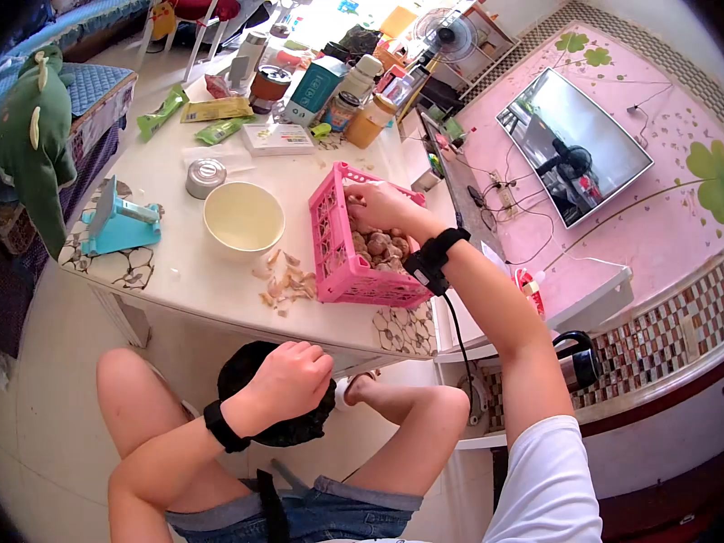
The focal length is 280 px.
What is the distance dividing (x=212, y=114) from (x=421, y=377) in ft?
4.06

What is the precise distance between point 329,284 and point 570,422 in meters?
0.36

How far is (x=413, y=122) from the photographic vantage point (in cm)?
206.1

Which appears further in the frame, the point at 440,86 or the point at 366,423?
the point at 440,86

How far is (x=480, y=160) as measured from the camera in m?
1.96

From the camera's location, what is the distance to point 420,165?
1.67 m

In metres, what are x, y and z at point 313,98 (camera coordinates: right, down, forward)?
(-0.115, -0.412, 0.565)

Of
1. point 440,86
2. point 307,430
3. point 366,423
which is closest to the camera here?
point 307,430

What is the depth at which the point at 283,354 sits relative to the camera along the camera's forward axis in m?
0.30

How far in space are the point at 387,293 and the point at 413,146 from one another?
1.61 m

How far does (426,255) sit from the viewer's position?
0.33 metres

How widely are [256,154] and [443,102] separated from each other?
2.52 metres

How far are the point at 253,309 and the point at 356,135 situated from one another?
573 millimetres

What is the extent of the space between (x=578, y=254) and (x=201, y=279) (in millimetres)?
1612

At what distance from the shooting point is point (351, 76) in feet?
2.21

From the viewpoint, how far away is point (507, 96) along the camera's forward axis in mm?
1904

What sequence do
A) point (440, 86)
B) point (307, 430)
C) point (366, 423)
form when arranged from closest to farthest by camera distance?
point (307, 430), point (366, 423), point (440, 86)

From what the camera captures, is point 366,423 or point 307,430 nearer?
point 307,430

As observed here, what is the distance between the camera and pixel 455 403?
0.49 meters

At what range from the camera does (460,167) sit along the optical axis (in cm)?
182.3

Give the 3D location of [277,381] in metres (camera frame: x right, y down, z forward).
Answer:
(-0.090, 0.117, 0.270)

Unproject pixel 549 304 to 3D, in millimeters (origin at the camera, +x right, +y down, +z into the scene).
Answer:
(1059, 178, 1300)

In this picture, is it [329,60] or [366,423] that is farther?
[366,423]
